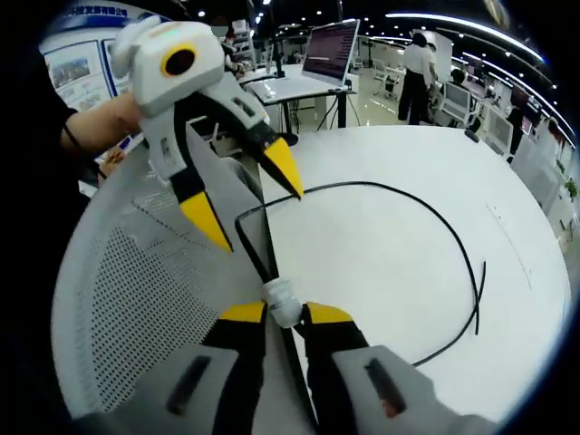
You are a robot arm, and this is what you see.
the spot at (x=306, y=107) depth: 258 centimeters
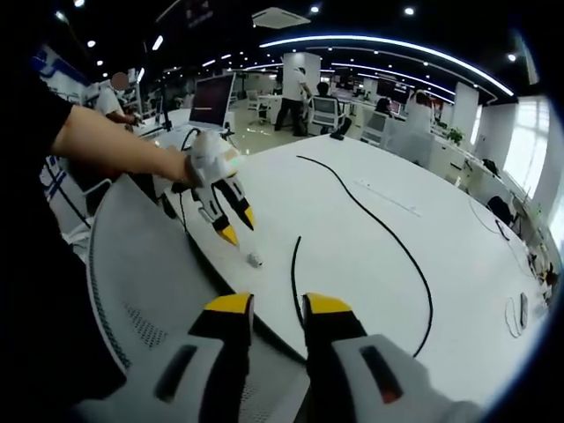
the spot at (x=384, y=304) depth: 30 centimeters
